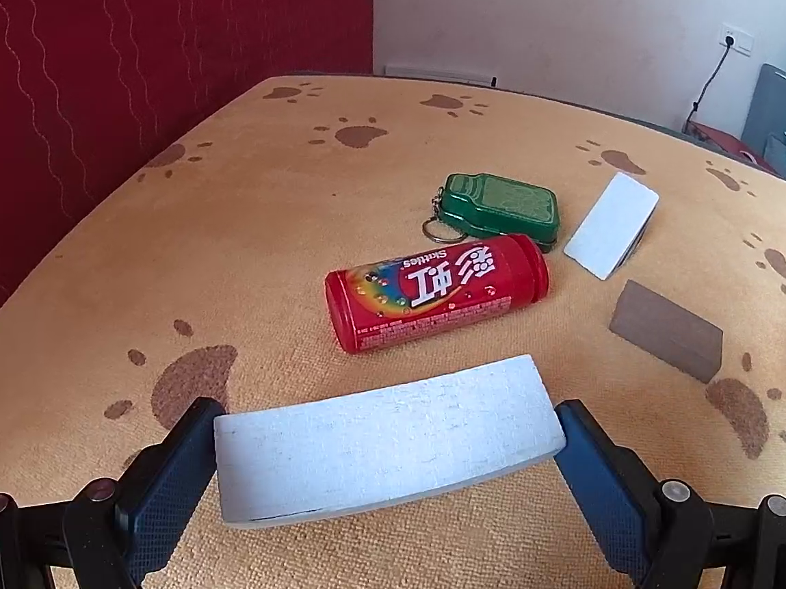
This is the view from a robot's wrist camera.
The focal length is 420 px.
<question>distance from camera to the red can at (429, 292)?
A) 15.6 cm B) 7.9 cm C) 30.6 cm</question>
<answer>A</answer>
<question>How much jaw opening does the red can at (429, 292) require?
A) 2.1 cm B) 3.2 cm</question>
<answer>B</answer>
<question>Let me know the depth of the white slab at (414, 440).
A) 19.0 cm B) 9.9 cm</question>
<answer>B</answer>
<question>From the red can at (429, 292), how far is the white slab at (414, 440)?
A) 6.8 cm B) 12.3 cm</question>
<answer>A</answer>
